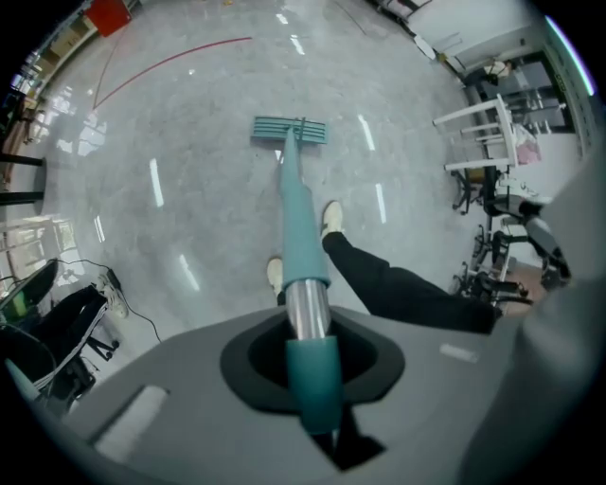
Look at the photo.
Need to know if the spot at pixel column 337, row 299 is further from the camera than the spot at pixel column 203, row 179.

Yes.

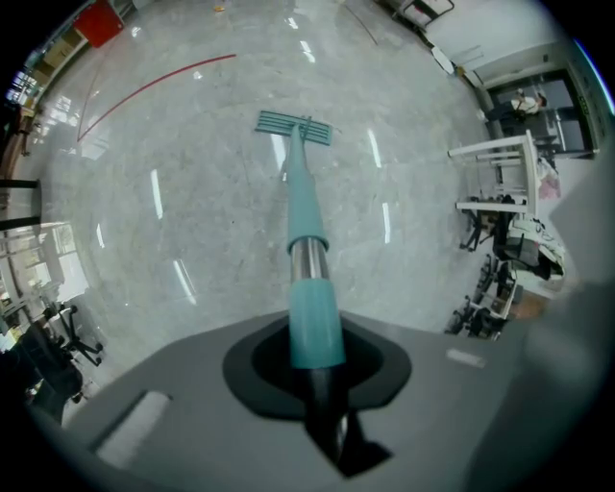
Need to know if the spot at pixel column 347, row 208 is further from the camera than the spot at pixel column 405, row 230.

No.

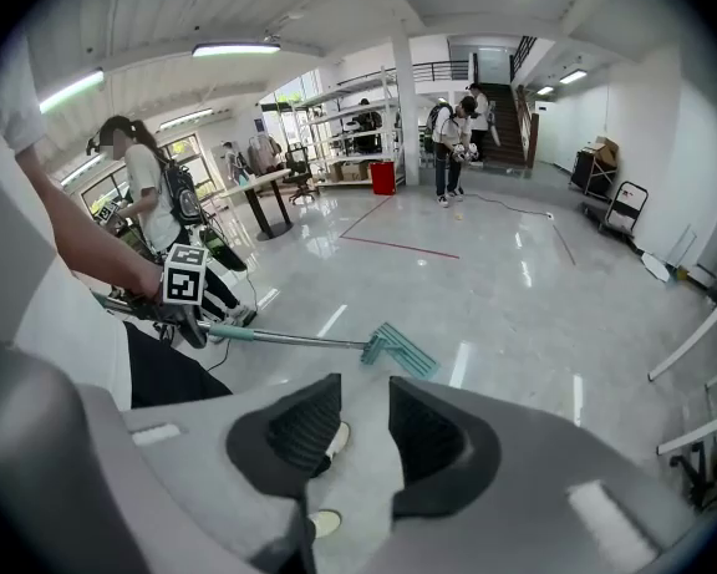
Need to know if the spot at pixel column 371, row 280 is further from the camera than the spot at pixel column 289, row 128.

No.

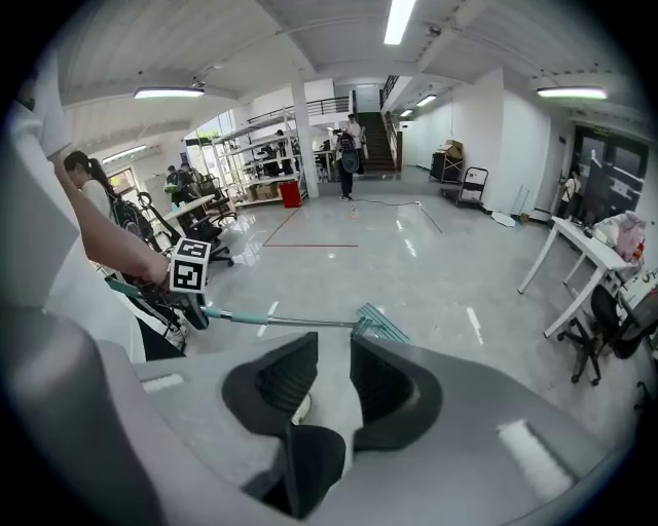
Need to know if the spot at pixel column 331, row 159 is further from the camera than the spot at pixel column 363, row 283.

Yes.

